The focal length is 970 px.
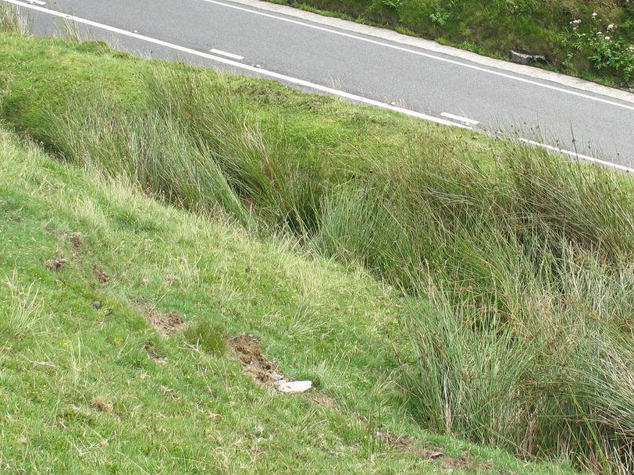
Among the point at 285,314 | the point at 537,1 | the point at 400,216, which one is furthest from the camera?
the point at 537,1

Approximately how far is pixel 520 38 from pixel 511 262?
10224 millimetres

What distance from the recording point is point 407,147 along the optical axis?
37.5 ft

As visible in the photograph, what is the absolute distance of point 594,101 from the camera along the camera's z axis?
1633 cm

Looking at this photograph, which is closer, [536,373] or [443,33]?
[536,373]

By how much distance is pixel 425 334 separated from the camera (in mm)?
8252

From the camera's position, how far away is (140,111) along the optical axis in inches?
493

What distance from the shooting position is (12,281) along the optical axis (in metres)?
8.00

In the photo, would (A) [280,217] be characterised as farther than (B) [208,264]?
Yes

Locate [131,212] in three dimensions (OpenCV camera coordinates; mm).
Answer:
(-1943, -278, 10409)

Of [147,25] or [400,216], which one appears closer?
[400,216]

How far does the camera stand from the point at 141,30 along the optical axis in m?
18.6

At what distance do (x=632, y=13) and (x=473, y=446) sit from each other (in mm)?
12892

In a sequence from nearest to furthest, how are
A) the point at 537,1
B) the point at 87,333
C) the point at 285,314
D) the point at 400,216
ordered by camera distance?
the point at 87,333 < the point at 285,314 < the point at 400,216 < the point at 537,1

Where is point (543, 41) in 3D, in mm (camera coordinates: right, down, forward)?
(4380, -3792, 18290)

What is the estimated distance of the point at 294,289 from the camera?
30.9 feet

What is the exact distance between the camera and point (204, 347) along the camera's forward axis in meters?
7.96

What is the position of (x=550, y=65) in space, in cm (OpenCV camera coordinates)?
(444, -327, 1801)

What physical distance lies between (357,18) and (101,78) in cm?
826

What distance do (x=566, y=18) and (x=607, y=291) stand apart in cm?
1083

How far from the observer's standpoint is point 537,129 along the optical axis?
11467 mm

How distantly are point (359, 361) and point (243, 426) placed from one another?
1889mm

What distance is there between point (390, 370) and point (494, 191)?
9.43ft
